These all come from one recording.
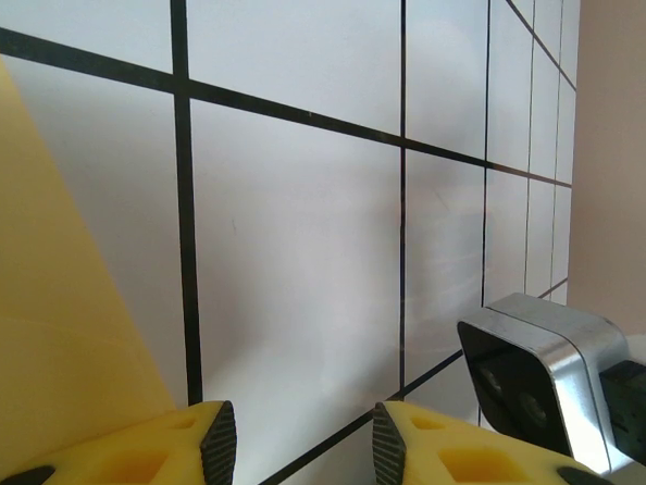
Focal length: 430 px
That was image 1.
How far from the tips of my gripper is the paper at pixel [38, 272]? About 60mm.
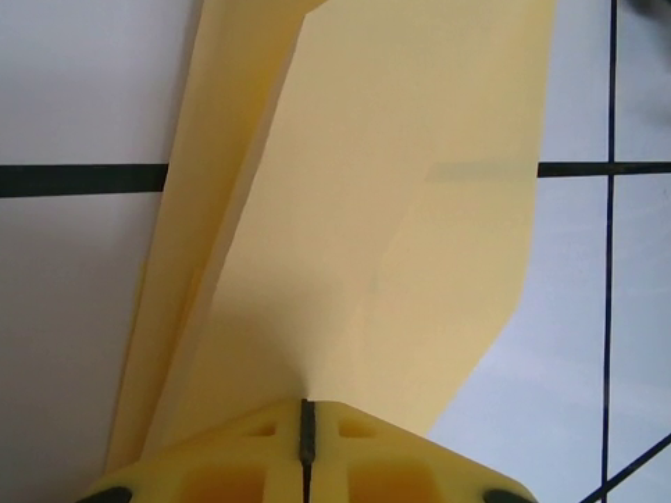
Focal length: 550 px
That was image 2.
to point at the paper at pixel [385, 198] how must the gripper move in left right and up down Right by 14mm, up by 33mm.
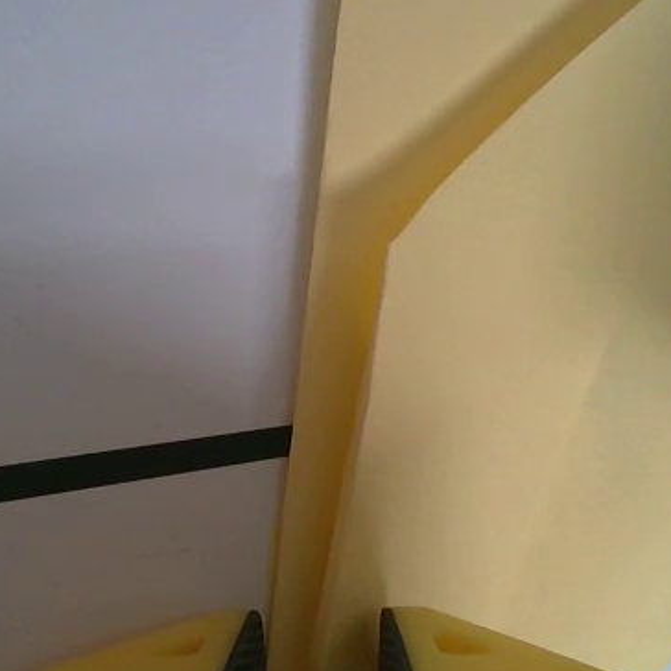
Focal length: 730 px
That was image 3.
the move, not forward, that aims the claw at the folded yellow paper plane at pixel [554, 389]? Right by 35mm, up by 22mm.
